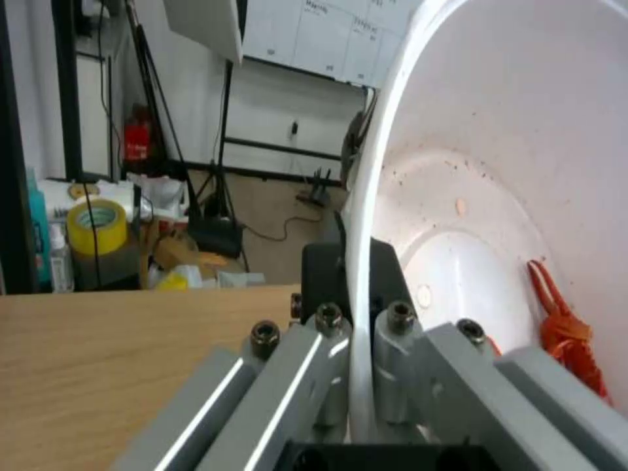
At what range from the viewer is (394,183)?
0.681ft

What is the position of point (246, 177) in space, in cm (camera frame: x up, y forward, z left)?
(42.2, 302.6, 63.0)

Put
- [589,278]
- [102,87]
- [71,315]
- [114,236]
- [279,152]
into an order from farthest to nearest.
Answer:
[279,152]
[102,87]
[114,236]
[71,315]
[589,278]

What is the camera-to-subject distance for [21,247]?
58.1 centimetres

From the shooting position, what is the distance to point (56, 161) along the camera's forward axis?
105.2cm

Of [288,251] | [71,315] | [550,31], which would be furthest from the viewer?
[288,251]

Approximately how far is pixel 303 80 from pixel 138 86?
52.07 inches

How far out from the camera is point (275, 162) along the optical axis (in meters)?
3.059

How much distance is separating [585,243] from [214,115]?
2.772m

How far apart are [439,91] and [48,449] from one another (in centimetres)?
48.9

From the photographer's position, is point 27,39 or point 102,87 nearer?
point 27,39

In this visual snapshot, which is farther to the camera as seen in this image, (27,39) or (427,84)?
(27,39)

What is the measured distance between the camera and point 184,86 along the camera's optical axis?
249.4 centimetres

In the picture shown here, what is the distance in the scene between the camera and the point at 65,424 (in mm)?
387

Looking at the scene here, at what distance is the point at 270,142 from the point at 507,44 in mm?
2902

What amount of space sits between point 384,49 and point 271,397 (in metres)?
3.242

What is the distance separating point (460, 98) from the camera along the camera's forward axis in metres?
0.198

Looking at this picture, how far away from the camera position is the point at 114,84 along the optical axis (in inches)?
61.03

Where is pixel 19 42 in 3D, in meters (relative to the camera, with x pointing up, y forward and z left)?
(0.381, 0.823, 0.766)

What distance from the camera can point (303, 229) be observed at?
268.6 centimetres

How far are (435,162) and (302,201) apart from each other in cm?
284.5

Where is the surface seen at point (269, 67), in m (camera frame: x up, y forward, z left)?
(1.078, 2.683, 0.372)

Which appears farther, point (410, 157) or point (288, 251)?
point (288, 251)
